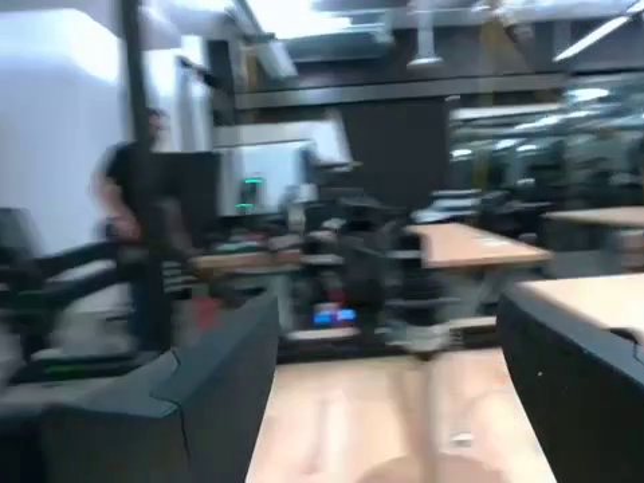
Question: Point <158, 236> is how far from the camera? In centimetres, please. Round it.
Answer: 76

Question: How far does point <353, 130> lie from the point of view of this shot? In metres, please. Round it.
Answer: 4.03

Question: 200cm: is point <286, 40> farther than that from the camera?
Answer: yes

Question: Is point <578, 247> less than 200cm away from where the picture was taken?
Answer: no

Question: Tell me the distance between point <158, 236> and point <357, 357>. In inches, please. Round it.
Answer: 15

